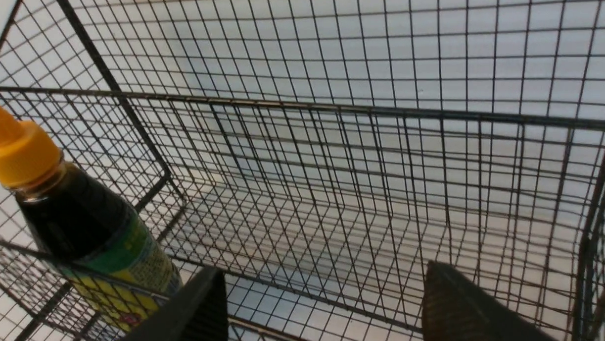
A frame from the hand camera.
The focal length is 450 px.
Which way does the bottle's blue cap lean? The cap is orange, not blue; it leans left.
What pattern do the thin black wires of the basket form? They form a grid of small rectangular openings.
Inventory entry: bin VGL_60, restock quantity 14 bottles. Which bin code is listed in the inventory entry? The bin code listed is VGL_60.
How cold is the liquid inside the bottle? Can't tell from the photo.
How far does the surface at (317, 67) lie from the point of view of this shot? 37.5 cm
